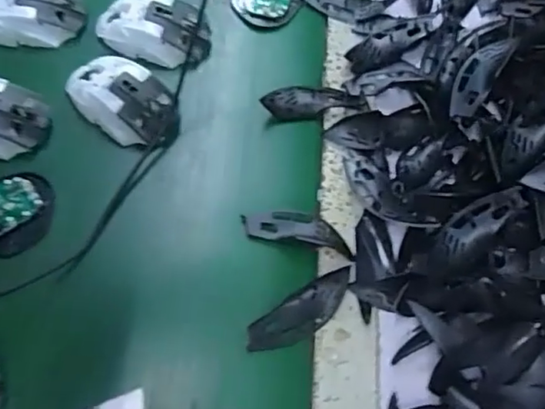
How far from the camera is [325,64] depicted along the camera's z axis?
56.8 cm

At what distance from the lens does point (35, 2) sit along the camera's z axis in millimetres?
545

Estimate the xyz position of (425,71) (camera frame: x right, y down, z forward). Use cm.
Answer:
(15.2, -13.2, 54.9)

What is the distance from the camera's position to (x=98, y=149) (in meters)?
0.535

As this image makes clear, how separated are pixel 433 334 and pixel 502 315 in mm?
55

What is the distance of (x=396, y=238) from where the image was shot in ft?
1.577

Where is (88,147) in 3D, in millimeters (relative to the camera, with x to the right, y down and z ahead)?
(-179, -56, 538)

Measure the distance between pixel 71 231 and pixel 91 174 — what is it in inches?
2.54

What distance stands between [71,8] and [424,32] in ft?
1.171

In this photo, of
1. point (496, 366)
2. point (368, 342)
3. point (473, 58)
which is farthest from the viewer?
point (473, 58)

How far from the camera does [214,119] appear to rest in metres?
0.576

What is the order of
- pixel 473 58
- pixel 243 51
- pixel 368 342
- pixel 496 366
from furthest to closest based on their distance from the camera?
pixel 243 51 → pixel 473 58 → pixel 368 342 → pixel 496 366

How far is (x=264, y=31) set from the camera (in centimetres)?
58.3

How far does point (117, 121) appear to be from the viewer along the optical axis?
508 mm

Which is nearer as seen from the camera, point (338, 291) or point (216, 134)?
point (338, 291)

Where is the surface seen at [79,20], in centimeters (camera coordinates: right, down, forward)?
(-19.6, -18.7, 56.3)

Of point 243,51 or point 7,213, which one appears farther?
point 243,51

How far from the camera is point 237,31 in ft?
1.904

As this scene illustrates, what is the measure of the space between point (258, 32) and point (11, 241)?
0.316 m

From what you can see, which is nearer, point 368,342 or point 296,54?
point 368,342

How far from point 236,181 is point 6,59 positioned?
0.872 feet

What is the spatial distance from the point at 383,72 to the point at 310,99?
3.18 inches

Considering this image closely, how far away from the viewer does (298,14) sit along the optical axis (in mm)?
592
